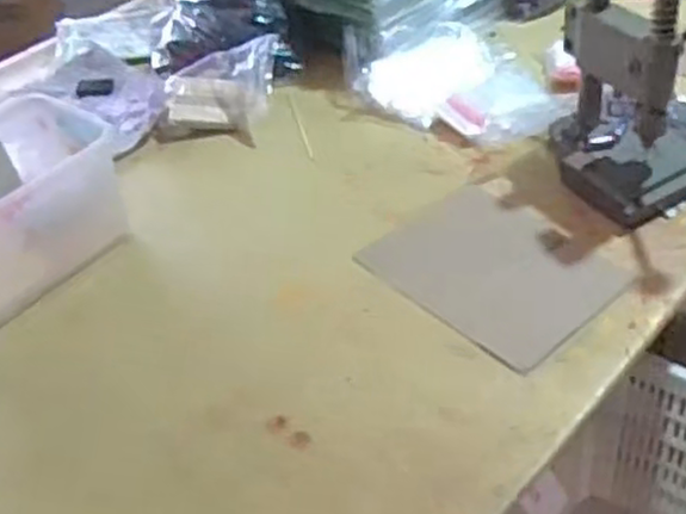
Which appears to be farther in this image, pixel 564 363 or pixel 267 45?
pixel 267 45

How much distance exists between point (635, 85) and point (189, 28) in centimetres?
78.6

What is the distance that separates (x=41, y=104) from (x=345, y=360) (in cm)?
55.8

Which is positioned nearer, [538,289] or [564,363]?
[564,363]

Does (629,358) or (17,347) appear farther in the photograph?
(17,347)

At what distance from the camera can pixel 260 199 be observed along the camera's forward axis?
4.021 ft

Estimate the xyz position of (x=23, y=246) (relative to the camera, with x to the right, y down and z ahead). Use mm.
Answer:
(-378, -13, 1067)

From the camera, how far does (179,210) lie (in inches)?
48.17

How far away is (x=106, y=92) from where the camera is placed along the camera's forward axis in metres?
1.538

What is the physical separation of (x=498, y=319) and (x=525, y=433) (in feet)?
0.558

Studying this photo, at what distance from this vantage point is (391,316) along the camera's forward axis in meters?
1.033

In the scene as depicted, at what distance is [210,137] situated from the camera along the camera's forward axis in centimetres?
136.3

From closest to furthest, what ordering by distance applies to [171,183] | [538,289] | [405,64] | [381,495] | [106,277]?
[381,495], [538,289], [106,277], [171,183], [405,64]

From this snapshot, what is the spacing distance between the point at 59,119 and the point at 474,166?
1.897 feet

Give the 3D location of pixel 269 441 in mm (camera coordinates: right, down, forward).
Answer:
(-78, 199, 941)

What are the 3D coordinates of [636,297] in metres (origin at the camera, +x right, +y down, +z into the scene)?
(0.341, 0.047, 0.979)

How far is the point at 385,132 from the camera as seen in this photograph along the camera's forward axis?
1.305 metres

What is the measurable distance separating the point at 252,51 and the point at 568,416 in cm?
79.6

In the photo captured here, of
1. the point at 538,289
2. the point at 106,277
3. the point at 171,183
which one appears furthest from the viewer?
the point at 171,183

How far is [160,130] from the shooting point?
138.4 centimetres

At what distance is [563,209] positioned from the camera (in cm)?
111.1

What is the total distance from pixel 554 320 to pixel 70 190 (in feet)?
1.992

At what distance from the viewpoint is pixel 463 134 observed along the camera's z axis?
4.188 feet
